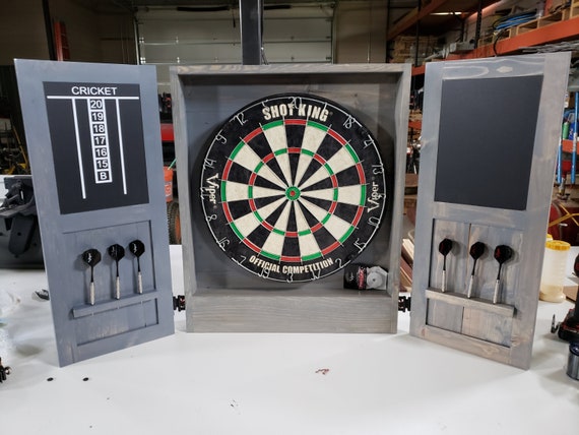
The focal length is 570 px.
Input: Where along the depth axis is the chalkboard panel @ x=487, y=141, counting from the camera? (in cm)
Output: About 121.9 cm
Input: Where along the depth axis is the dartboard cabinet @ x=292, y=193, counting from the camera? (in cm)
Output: About 139.4 cm
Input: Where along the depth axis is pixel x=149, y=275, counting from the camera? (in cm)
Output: About 135.1 cm
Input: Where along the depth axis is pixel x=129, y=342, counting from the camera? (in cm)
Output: About 133.3 cm
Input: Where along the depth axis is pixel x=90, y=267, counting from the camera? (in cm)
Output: About 127.7 cm
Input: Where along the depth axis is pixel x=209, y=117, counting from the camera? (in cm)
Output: About 138.9 cm
